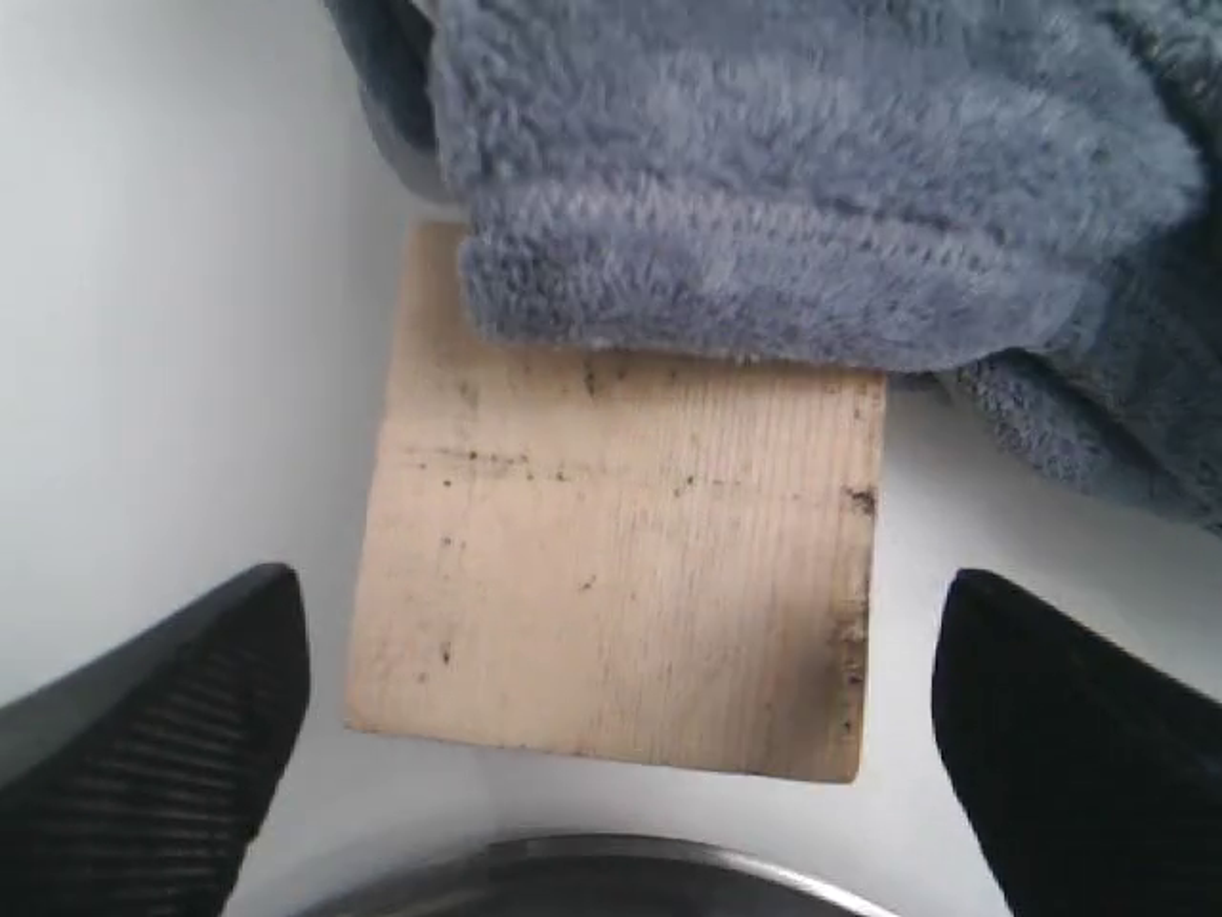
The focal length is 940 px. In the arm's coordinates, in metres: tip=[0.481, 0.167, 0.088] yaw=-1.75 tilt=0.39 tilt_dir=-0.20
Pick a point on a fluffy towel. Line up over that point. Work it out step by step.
Fluffy towel: pixel (957, 190)
Going straight down, the gripper lands at: (619, 676)
Gap right in the picture ≈ 0.044 m
Gap up in the picture ≈ 0.066 m
Picture right, in the arm's axes = (cos(yaw), sin(yaw)) = (cos(-1.75), sin(-1.75)) = (-0.178, -0.984)
Picture up, in the arm's axes = (-sin(yaw), cos(yaw)) = (0.984, -0.178)
Move = gap right · picture right + gap up · picture up = 0.044 · (-0.178, -0.984) + 0.066 · (0.984, -0.178) = (0.057, -0.055) m
Goal = tip + move = (0.481, 0.167) + (0.057, -0.055) = (0.538, 0.112) m
Length of the move = √(0.057² + (-0.055)²) = 0.079 m
Already lined up (within 0.02 m)? 0.079 ≥ 0.02, so no
